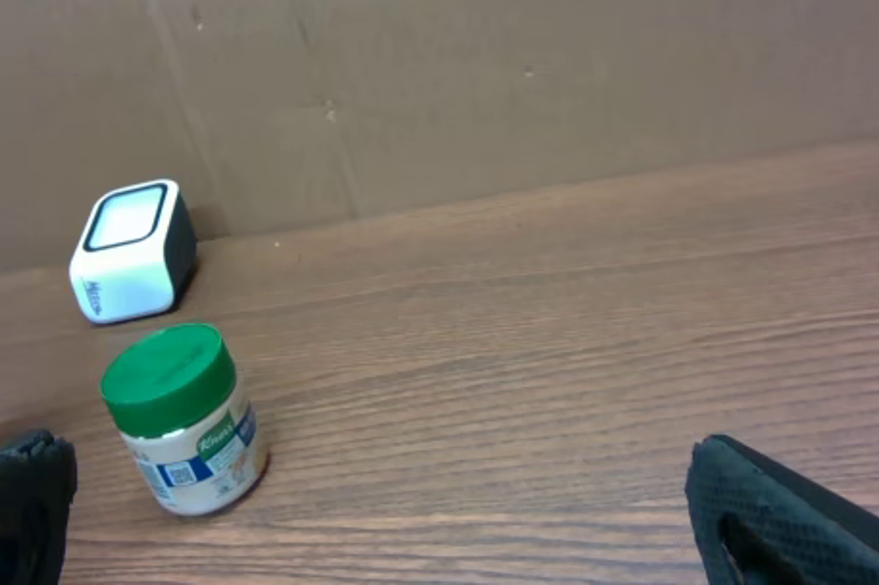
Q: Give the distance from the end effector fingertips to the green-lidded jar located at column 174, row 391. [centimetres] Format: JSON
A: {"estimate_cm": 23.6}
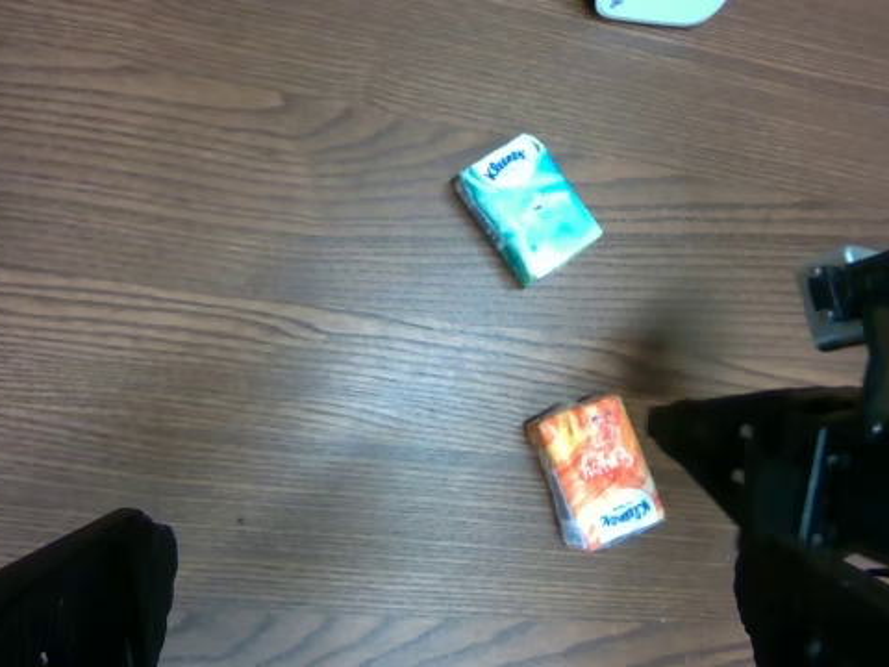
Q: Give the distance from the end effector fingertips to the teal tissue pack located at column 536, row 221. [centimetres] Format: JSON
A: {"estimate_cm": 26.5}
